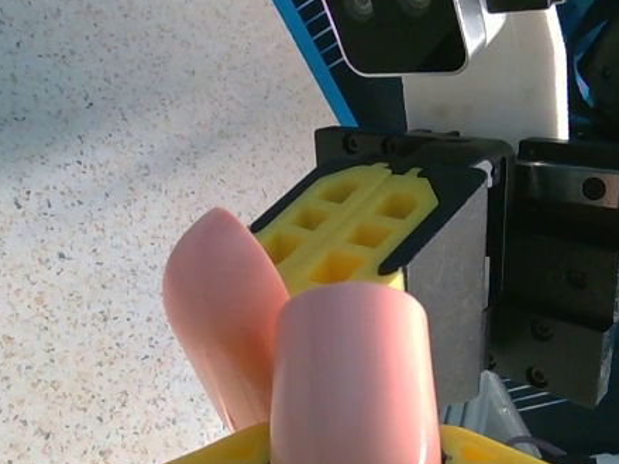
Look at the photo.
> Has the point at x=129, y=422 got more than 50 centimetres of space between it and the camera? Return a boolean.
false
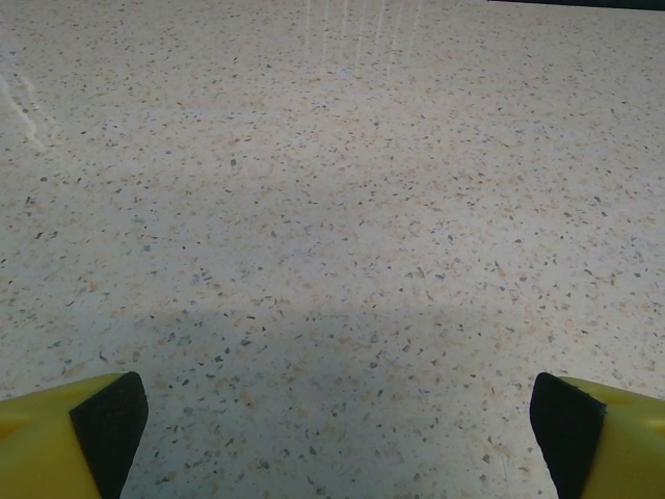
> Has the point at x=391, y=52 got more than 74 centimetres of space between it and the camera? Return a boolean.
false
